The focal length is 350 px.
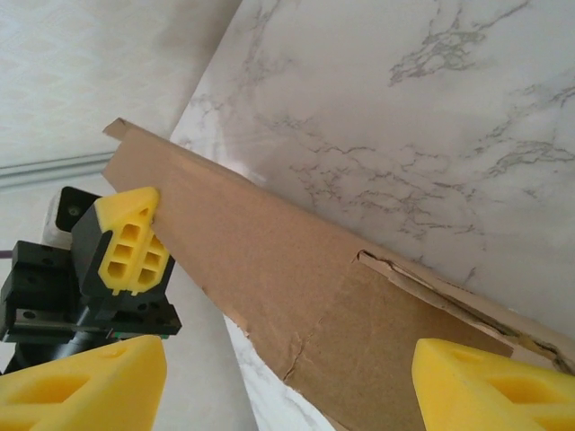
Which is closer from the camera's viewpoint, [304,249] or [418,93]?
[304,249]

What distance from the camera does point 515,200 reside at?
0.637ft

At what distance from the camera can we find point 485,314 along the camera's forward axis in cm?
9.9

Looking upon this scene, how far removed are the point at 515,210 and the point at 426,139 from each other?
2.73 inches

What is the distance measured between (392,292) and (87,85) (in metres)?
0.488

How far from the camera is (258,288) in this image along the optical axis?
0.152m

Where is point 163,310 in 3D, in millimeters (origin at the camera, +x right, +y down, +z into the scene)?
(-86, 64, 245)

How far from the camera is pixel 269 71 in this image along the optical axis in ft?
1.188

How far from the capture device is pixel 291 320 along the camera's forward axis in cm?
13.7

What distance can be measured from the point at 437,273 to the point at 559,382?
192 mm

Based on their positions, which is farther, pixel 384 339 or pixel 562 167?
pixel 562 167

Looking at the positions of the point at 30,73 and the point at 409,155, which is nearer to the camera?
the point at 409,155

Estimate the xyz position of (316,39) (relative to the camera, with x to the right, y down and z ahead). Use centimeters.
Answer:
(2.5, -14.9, 29.3)

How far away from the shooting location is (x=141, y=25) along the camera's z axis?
379mm

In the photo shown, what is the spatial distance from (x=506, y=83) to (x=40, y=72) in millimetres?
460

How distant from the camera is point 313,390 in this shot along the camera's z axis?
0.404 ft

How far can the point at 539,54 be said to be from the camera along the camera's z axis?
168mm

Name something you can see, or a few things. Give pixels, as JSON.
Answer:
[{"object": "ragged slit", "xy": [395, 268]}]
